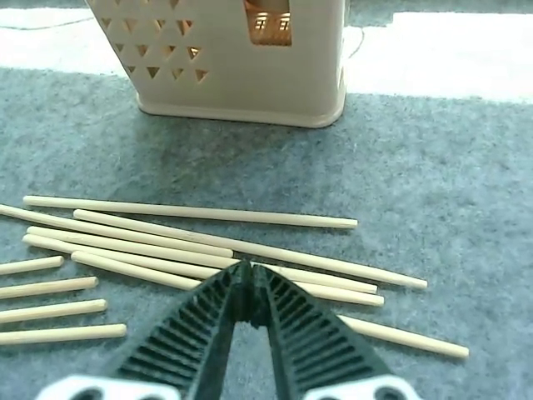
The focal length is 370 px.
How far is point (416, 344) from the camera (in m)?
0.16
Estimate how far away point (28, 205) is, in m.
0.23
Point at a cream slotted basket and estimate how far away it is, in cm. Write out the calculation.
Pixel: (237, 60)
Edges: (122, 63), (341, 63)
Span in the image = 341 - 122 = 219 px
Actual span ≈ 13.2 cm
Depth = focal length × actual span / span in the image = 370 × 13.2 / 219 = 22.3 cm
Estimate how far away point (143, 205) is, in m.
0.21
